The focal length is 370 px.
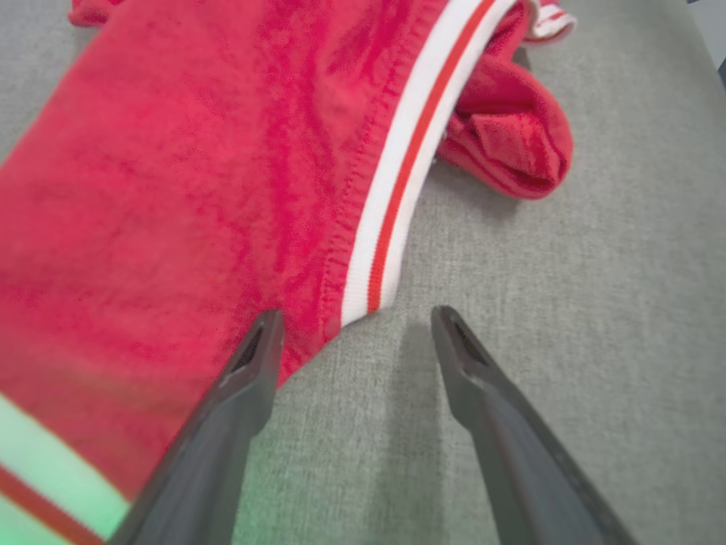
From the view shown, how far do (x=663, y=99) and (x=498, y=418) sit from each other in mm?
189

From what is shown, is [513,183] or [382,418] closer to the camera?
[382,418]

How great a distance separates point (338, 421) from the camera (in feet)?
0.358

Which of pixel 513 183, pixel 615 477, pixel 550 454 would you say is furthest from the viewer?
pixel 513 183

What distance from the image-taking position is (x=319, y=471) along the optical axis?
0.342 feet

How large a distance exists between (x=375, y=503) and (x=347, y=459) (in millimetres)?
13

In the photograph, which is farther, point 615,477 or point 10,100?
point 10,100

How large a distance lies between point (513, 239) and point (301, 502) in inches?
4.26

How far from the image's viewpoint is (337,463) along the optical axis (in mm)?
105

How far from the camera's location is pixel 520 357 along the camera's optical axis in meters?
0.120

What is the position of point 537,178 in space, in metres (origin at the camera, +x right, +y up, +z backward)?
(0.061, 0.033, -0.129)

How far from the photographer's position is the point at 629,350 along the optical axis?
12.4cm

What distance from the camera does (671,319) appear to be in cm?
13.0

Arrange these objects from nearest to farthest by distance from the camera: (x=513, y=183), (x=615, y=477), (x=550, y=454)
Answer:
(x=550, y=454) → (x=615, y=477) → (x=513, y=183)

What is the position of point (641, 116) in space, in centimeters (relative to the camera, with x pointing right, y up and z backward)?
(12.7, 7.1, -16.4)

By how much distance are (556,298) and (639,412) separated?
4.3cm

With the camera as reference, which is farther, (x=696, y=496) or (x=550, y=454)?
(x=696, y=496)

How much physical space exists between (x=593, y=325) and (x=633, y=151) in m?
0.084

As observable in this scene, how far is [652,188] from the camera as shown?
0.149 meters

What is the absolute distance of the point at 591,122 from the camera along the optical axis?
0.159 meters

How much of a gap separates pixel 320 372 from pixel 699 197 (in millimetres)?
170

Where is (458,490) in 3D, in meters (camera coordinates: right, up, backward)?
(0.026, -0.061, -0.104)

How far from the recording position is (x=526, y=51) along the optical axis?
172mm
